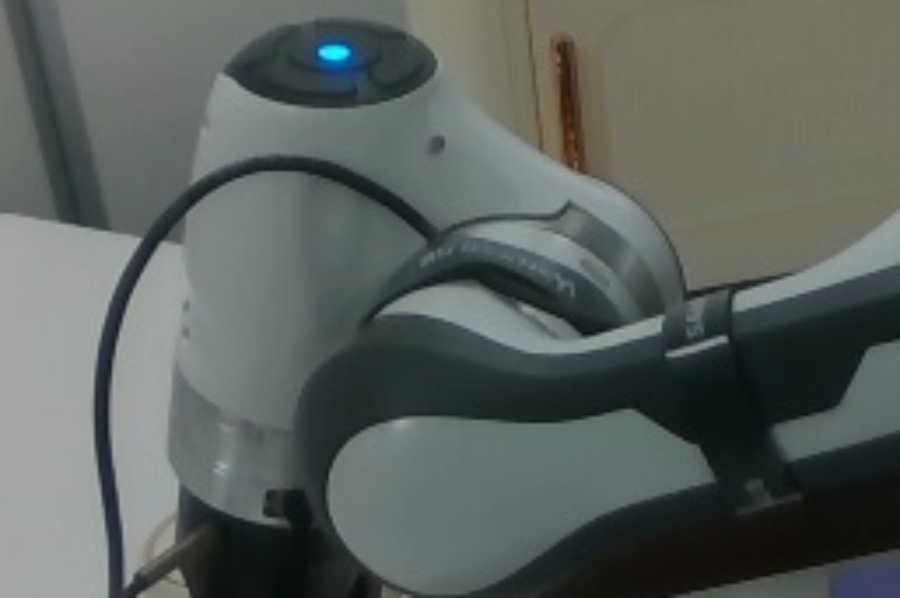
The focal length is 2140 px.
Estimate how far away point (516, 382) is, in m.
0.638
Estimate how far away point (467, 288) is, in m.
0.681
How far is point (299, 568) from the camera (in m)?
0.818
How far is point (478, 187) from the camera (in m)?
0.716
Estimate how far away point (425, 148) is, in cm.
70.8
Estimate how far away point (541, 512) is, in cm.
64.9
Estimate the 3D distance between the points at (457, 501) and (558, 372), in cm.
5.0
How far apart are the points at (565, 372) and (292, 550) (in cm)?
21.2
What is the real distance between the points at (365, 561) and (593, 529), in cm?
7.4
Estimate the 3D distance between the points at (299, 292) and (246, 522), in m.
0.120
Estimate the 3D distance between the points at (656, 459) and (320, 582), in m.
0.235
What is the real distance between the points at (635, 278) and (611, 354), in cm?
9.4
